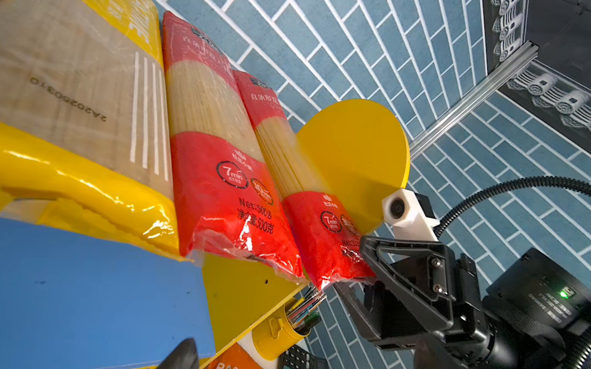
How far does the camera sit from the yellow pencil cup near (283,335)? ~63.9 cm
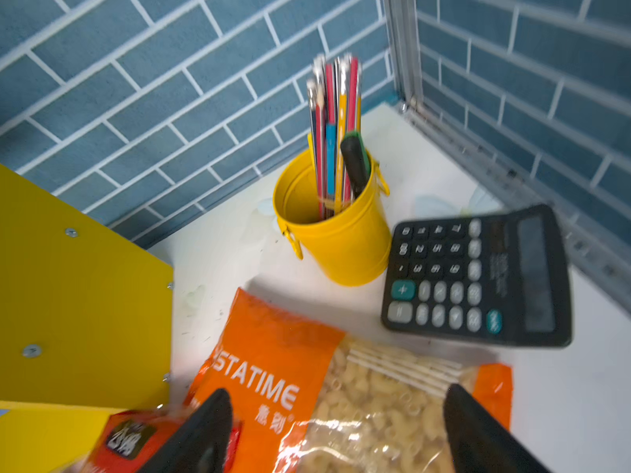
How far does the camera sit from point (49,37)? ~32.3 cm
